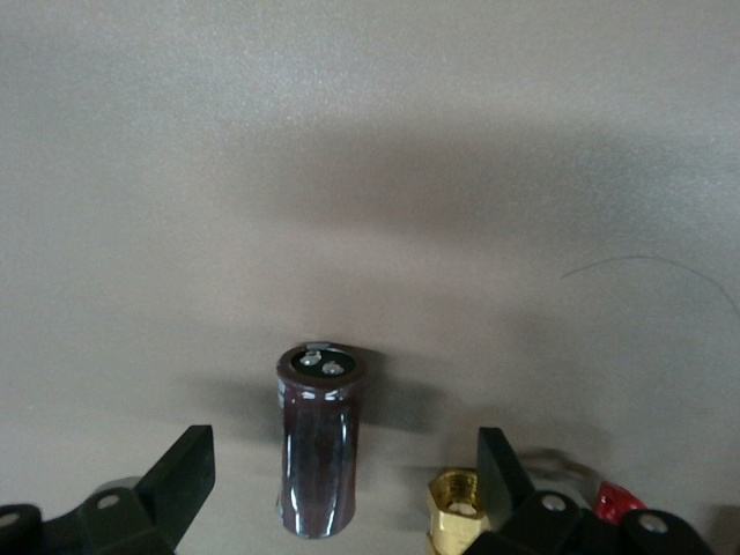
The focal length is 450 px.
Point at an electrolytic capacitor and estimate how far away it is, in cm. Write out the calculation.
Location: (319, 375)
Endpoints: (283, 440), (356, 440)
Apparent size = 356 - 283 = 73 px
Actual size ≈ 2.4 cm
Depth = focal length * actual size / apparent size = 450 * 2.4 / 73 = 14.8 cm
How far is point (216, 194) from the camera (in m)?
0.149
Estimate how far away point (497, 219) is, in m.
0.146
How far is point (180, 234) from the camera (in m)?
0.154
